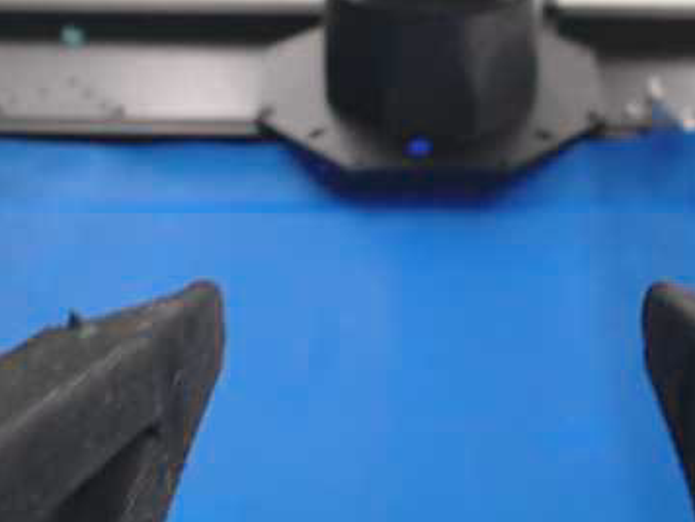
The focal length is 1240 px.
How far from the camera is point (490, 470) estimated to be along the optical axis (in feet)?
1.543

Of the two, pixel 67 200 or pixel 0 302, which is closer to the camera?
pixel 0 302

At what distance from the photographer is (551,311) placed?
0.550 meters

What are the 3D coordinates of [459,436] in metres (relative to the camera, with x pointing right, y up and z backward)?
(0.044, -0.069, -0.485)

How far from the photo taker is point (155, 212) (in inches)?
24.46

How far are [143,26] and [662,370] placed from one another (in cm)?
67.3

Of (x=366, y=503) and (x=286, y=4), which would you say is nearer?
(x=366, y=503)

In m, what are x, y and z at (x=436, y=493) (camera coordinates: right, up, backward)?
(0.033, -0.087, -0.461)

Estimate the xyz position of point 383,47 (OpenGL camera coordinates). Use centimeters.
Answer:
(1.8, 10.5, -61.5)

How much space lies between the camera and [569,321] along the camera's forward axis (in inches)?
21.45

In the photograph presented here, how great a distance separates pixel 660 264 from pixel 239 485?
0.233 metres

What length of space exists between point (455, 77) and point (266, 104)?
10.8 centimetres

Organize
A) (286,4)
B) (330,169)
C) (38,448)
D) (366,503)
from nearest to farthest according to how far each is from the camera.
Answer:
(38,448) < (366,503) < (330,169) < (286,4)

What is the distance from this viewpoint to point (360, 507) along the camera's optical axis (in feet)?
1.496

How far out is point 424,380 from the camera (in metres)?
0.515

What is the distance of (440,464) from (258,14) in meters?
0.392

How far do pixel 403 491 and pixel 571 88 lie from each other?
0.964ft

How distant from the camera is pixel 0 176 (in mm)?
646

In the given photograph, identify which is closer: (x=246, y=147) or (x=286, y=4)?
(x=246, y=147)

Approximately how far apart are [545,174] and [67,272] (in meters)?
0.240

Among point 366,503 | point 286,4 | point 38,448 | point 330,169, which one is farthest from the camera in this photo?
point 286,4

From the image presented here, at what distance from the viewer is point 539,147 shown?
0.625m

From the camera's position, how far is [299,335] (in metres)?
0.540
